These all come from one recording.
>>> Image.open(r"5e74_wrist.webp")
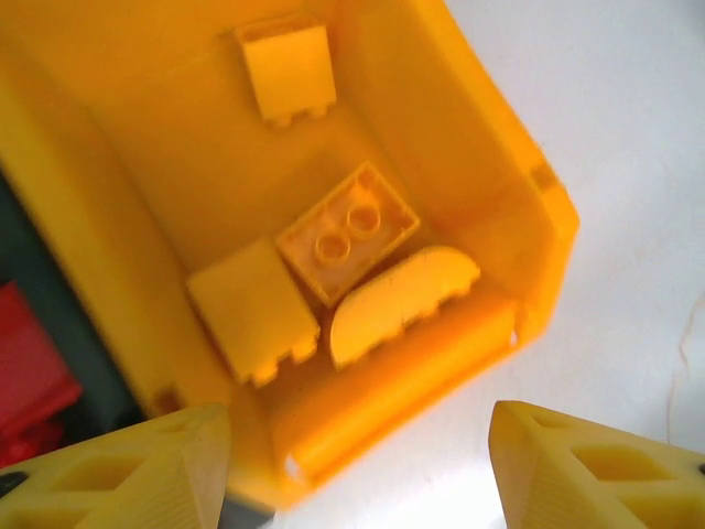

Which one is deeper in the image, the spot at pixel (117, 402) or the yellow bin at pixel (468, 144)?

The yellow bin at pixel (468, 144).

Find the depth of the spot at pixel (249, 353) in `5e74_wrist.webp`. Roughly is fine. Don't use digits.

Six inches.

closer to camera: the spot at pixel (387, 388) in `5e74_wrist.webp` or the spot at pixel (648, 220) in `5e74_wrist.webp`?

The spot at pixel (387, 388) in `5e74_wrist.webp`.

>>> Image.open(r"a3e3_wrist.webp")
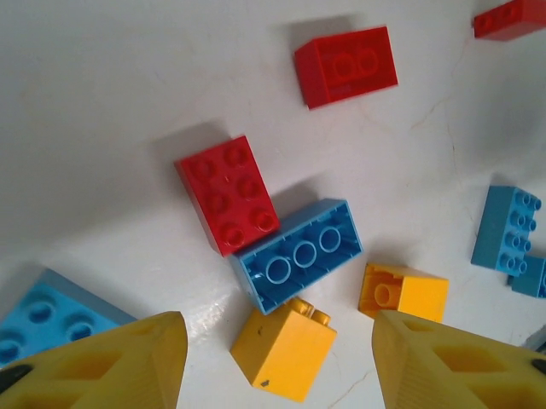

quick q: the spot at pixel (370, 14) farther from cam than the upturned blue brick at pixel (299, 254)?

Yes.

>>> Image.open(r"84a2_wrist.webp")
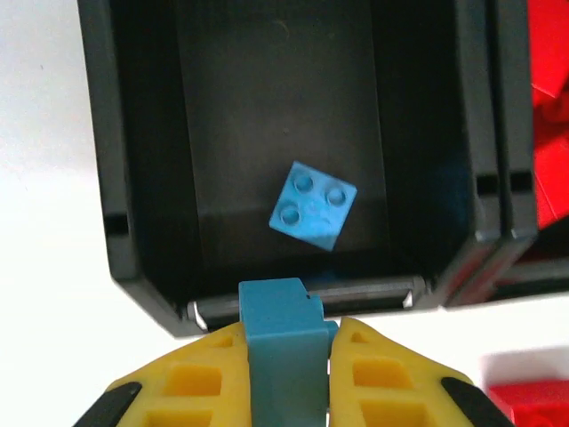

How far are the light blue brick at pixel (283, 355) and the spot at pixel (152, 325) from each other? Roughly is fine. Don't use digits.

Five inches.

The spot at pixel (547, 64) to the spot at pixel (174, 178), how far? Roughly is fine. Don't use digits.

Seven inches.

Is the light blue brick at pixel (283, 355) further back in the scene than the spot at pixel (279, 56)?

No.

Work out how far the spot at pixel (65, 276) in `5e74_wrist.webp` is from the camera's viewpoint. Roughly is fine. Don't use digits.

Four inches.

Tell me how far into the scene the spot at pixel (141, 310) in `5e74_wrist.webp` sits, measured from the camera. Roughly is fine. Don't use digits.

Four inches.

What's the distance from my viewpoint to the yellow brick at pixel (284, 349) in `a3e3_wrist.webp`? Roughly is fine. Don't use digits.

Six inches.

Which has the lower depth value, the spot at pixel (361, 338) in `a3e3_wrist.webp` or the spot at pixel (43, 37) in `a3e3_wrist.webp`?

The spot at pixel (43, 37) in `a3e3_wrist.webp`.

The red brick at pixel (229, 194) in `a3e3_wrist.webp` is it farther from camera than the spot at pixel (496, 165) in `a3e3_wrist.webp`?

No.

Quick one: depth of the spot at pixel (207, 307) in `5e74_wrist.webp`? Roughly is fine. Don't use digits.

Six inches.

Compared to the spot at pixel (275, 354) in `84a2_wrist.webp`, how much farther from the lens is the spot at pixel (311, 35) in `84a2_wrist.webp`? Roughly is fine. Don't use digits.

Four inches.

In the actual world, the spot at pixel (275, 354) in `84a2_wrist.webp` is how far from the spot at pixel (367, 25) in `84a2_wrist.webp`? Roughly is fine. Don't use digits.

Seven inches.

